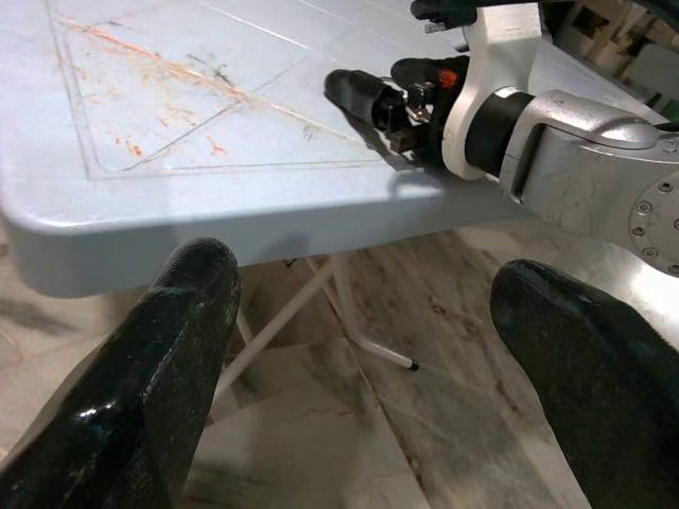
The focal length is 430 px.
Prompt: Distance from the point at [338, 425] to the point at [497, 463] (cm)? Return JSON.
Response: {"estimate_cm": 36.4}

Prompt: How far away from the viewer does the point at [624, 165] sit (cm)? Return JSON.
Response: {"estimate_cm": 19.3}

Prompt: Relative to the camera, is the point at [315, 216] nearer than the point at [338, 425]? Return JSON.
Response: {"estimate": true}

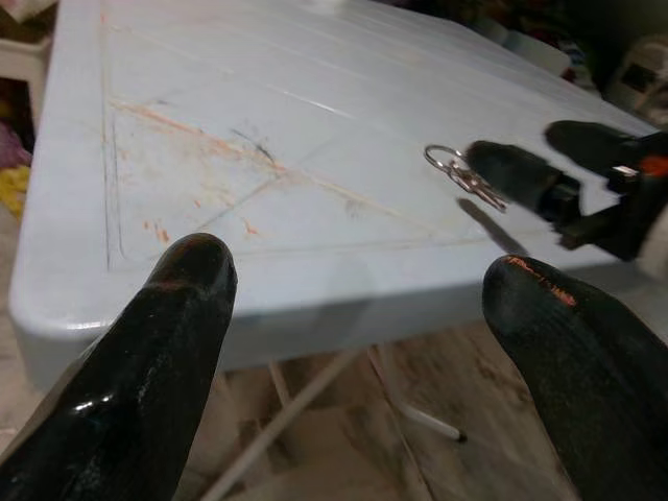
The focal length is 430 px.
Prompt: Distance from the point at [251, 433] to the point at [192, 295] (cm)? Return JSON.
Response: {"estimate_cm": 85.8}

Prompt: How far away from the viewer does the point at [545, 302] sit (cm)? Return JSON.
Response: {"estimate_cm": 8.2}

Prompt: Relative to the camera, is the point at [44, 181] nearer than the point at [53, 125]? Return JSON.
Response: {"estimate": true}

